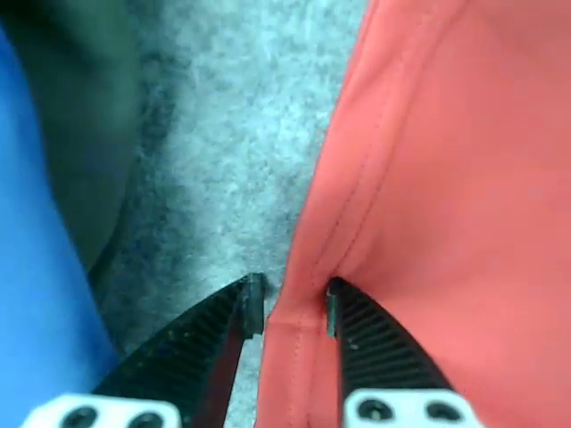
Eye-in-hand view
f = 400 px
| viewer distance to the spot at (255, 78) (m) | 0.086 |
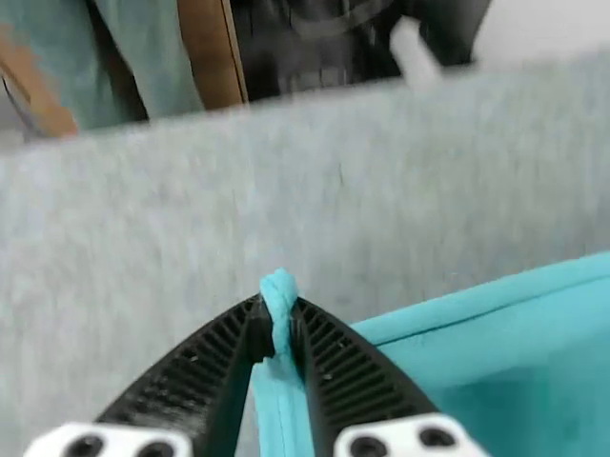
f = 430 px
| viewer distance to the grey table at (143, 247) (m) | 0.262 |
